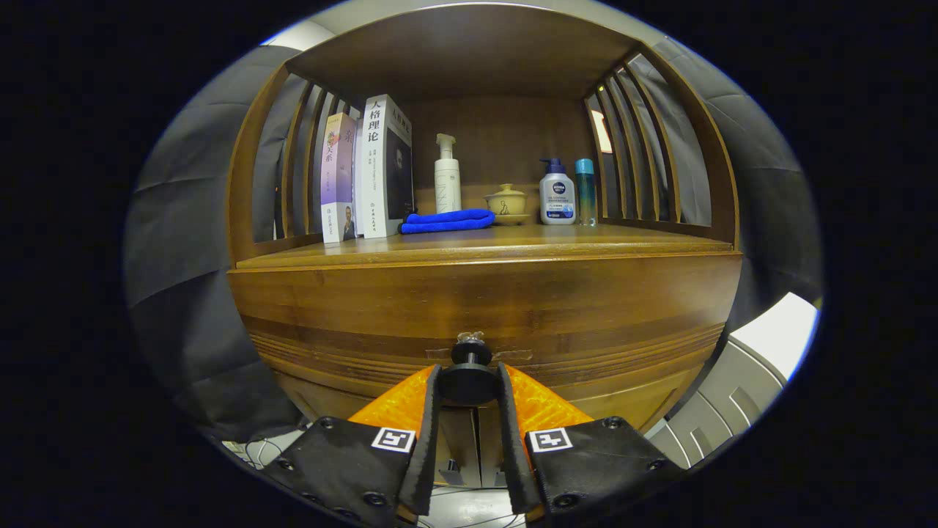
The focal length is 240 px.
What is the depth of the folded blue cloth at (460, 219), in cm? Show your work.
Real size ~ 13.4 cm
Endpoints: (402, 224), (494, 217)
Size in pixels = sqrt((494 - 402)**2 + (224 - 217)**2) = 92 px
Distance from the camera = focal length * real size / size in pixels = 240 * 13.4 / 92 = 35.0 cm
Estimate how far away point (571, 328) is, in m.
0.160
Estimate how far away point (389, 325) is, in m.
0.165
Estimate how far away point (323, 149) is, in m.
0.258
